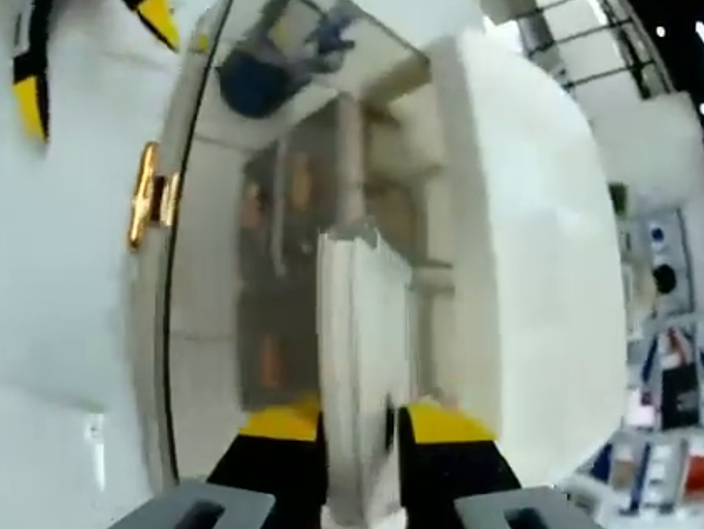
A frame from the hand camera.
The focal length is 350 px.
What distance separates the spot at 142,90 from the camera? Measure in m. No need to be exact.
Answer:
It's 0.24 m away.
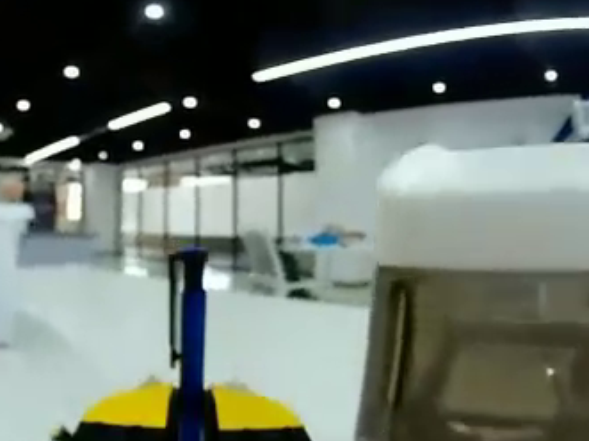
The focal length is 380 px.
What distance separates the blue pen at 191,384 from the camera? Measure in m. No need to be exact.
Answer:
It's 0.11 m away.
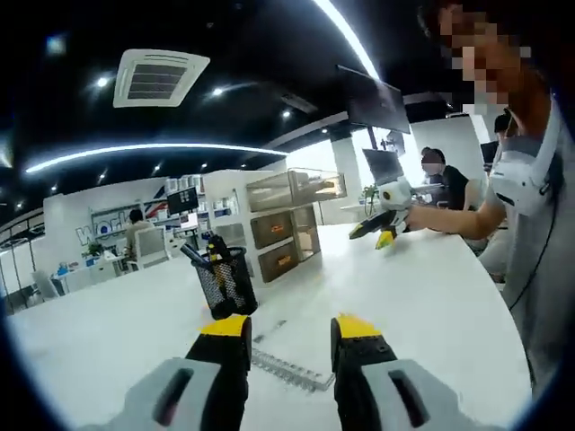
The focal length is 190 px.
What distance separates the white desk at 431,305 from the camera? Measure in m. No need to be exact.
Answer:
It's 0.18 m away.
